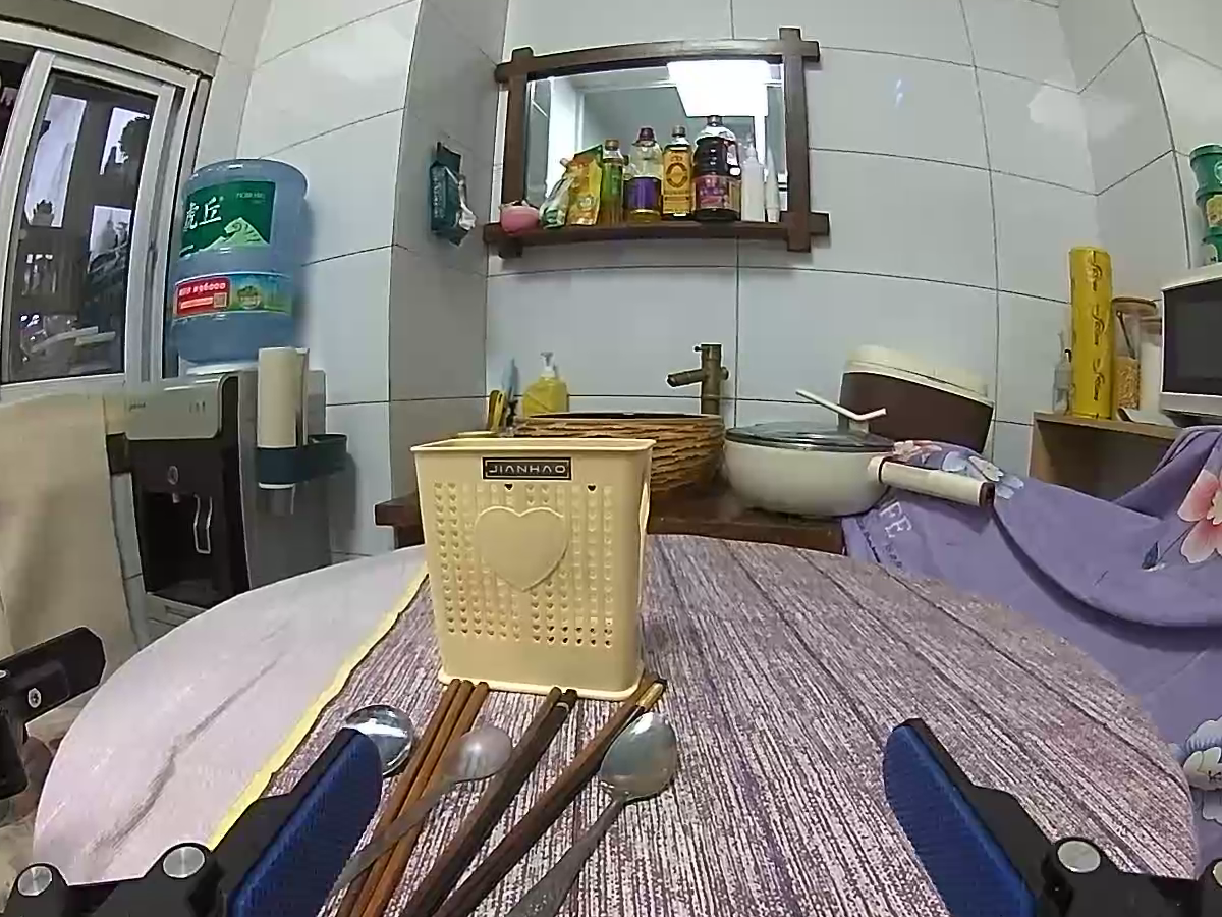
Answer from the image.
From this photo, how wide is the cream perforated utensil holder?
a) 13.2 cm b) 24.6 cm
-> a)
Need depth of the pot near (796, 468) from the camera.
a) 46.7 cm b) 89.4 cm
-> b)
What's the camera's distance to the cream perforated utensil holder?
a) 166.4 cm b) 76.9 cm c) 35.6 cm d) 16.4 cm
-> c)
